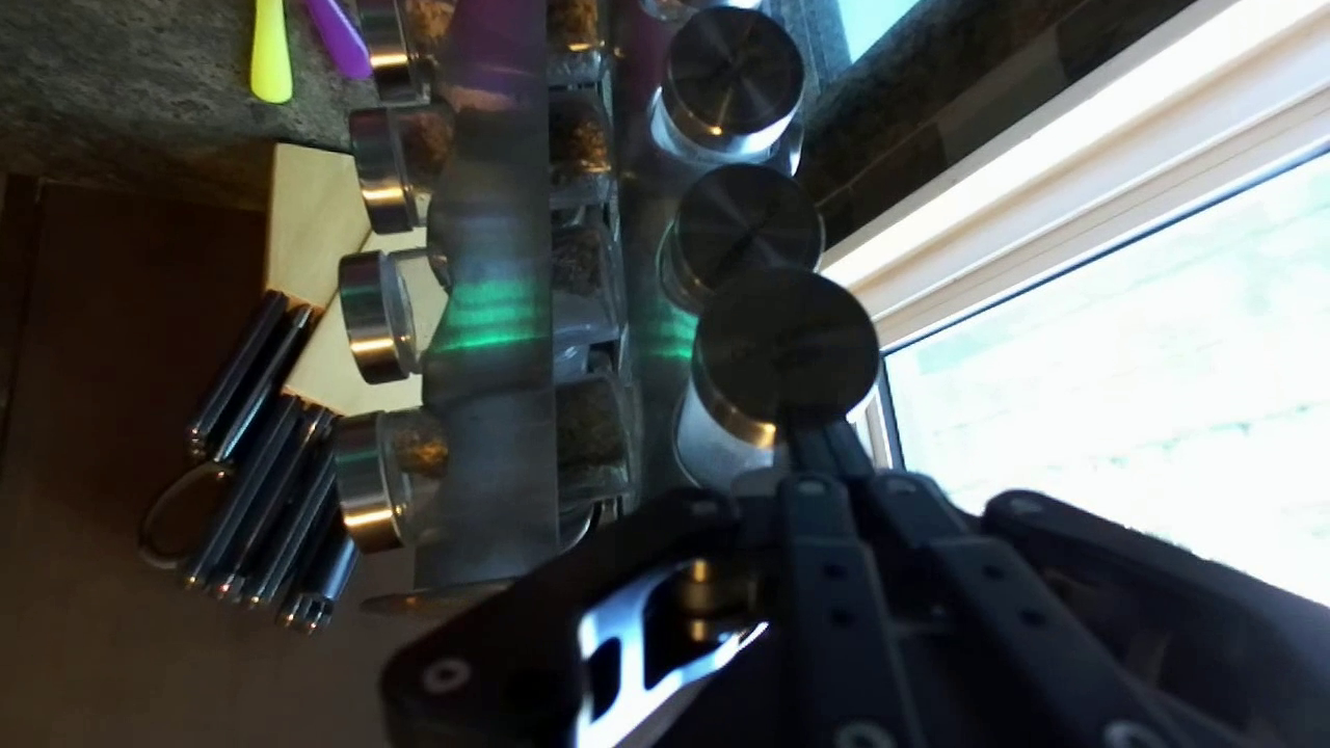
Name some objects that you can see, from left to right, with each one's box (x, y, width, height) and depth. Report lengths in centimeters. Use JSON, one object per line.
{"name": "yellow utensil", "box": [250, 0, 42, 104], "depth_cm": 46.9}
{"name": "wooden knife block", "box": [265, 144, 182, 272], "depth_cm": 52.6}
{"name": "glass spice jar", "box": [332, 371, 300, 182], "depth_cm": 23.2}
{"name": "metal spice rack", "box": [335, 0, 468, 614], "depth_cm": 26.3}
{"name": "glass spice jar", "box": [339, 248, 110, 136], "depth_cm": 25.2}
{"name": "glass spice jar", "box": [348, 102, 107, 132], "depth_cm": 26.8}
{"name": "glass spice jar", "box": [549, 89, 65, 121], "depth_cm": 28.9}
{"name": "glass spice jar", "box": [551, 218, 70, 133], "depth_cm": 28.3}
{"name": "glass spice jar", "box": [648, 7, 157, 168], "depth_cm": 23.9}
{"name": "glass spice jar", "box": [658, 164, 167, 151], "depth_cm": 22.6}
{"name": "glass spice jar", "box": [675, 267, 206, 225], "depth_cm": 17.6}

